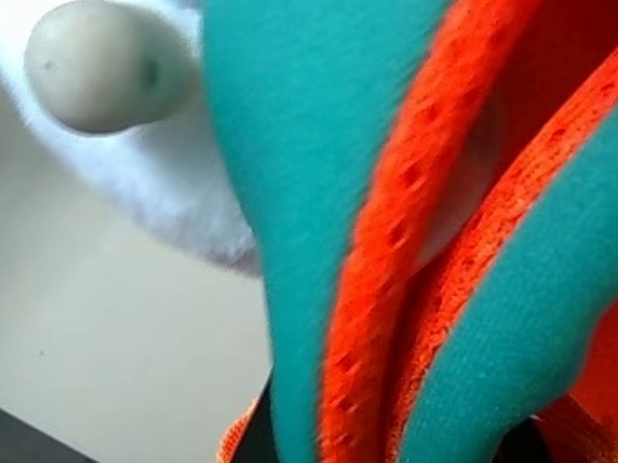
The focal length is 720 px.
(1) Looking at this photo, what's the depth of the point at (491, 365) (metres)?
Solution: 0.062
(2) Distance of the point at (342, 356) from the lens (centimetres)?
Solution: 6.7
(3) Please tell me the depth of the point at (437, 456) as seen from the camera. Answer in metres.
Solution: 0.069
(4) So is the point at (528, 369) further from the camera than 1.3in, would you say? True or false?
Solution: true
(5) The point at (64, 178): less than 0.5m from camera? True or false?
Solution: true
